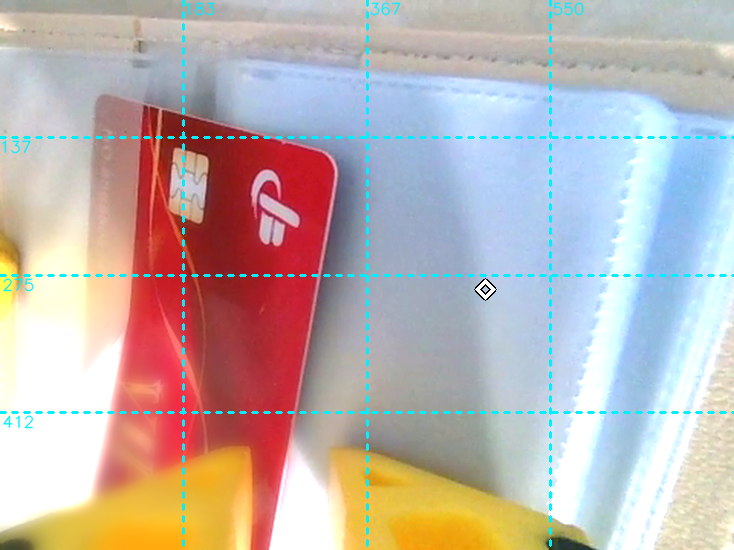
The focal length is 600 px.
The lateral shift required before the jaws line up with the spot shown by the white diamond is 2.4 centimetres right.
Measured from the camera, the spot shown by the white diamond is 7.4 centimetres away.
